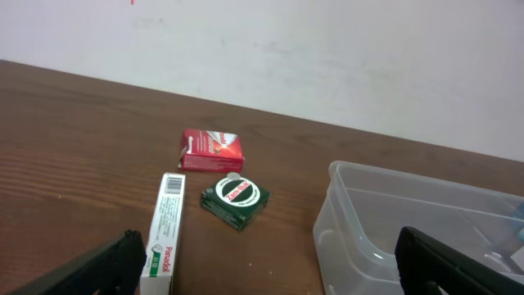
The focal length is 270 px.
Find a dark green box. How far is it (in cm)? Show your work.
Position in the image: (235, 199)
Endpoints: (214, 185), (257, 213)
Span in the image = √((257 − 214)² + (213 − 185)²) = 51 px
Real span ≈ 6.4 cm
Distance = focal length × real span / span in the image = 270 × 6.4 / 51 = 33.9 cm
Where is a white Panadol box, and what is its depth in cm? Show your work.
Position in the image: (160, 250)
Endpoints: (149, 232), (178, 237)
Span in the image = √((178 − 149)² + (237 − 232)²) = 29 px
Real span ≈ 2.5 cm
Distance = focal length × real span / span in the image = 270 × 2.5 / 29 = 23.3 cm
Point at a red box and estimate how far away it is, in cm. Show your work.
Position in the image: (211, 150)
Endpoints: (180, 148), (242, 153)
Span in the image = √((242 − 180)² + (153 − 148)²) = 62 px
Real span ≈ 8.8 cm
Distance = focal length × real span / span in the image = 270 × 8.8 / 62 = 38.3 cm
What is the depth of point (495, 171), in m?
0.65
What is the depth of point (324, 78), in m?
0.59
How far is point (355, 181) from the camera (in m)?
0.29
